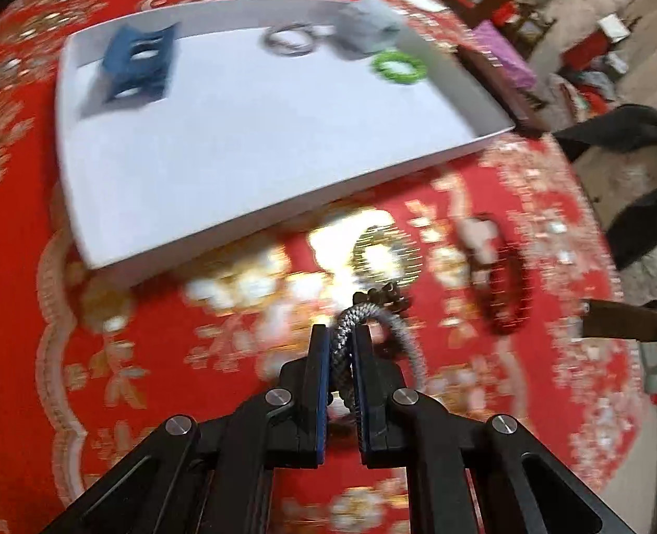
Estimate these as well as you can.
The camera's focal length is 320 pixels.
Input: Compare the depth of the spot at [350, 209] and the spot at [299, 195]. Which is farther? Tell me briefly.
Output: the spot at [350, 209]
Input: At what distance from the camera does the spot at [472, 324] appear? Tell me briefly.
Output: Roughly 18.8 centimetres.
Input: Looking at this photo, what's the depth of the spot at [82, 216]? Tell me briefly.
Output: About 12.9 centimetres from the camera.
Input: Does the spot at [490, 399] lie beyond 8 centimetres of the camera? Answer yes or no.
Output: Yes.
